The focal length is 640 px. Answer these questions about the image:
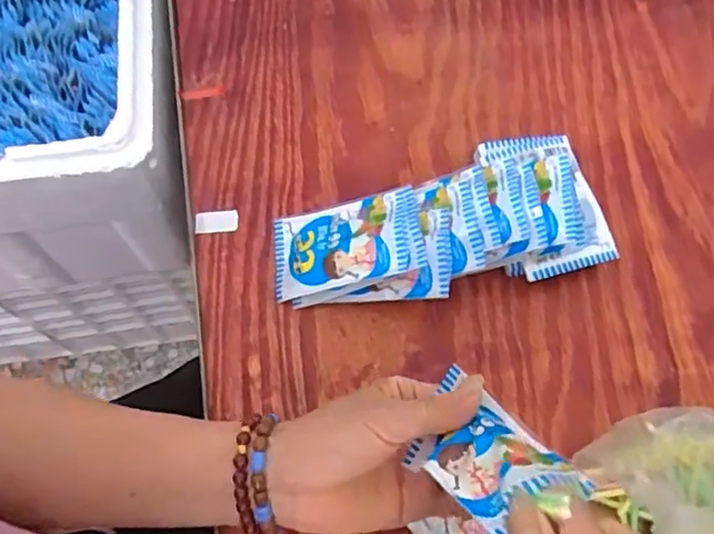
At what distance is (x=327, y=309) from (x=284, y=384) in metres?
0.061

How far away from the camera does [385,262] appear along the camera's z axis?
0.433 meters

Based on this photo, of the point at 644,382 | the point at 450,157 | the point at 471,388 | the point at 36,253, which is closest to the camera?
the point at 471,388

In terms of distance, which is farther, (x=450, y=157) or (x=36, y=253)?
(x=36, y=253)

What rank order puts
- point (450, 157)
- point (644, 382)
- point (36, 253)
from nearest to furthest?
point (644, 382), point (450, 157), point (36, 253)

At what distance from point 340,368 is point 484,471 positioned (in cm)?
17.5

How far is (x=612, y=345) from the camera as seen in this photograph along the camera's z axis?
45.8 centimetres

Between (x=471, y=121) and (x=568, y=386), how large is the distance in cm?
22.0

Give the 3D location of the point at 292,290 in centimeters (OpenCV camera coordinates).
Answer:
(-4.7, 1.7, 46.0)

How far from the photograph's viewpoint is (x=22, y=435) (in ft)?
1.132

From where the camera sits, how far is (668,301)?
0.470m

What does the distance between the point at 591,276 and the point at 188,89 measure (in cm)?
35.2

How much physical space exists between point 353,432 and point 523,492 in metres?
0.097

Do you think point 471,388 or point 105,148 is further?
point 105,148

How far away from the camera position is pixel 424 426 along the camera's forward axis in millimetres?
335

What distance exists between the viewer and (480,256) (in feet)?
1.446

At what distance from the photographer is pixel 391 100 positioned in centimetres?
52.4

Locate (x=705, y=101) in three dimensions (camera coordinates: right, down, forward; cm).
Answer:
(28.9, -13.7, 53.4)

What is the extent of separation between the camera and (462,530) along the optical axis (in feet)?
1.322

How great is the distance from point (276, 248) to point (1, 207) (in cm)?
23.1

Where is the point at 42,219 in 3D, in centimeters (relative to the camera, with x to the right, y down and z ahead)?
(-26.5, -4.0, 53.4)

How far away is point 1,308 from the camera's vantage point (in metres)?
0.831

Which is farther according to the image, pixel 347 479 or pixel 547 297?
pixel 547 297
